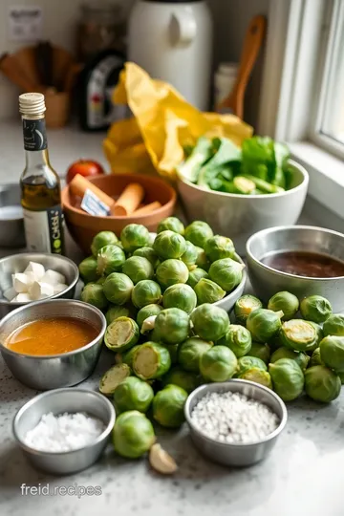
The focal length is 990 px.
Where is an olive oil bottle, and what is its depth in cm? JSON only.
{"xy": [40, 182], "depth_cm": 114.5}
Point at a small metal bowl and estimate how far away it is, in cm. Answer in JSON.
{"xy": [61, 407], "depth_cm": 96.3}
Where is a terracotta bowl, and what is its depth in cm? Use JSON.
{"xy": [117, 224], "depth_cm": 117.3}
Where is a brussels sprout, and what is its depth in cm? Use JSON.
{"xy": [133, 435], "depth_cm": 92.0}
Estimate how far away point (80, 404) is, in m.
0.96
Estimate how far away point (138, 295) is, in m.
1.04
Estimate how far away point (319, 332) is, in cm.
102.9
